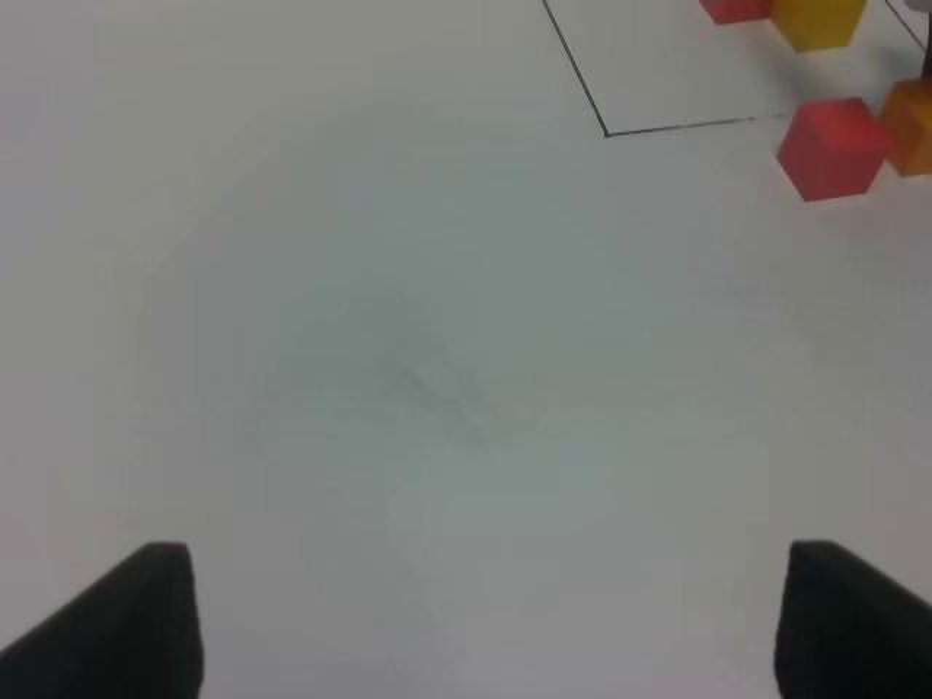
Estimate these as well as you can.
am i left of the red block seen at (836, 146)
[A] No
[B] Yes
[B]
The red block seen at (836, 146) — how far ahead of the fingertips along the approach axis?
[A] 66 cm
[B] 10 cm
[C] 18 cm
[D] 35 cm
[D]
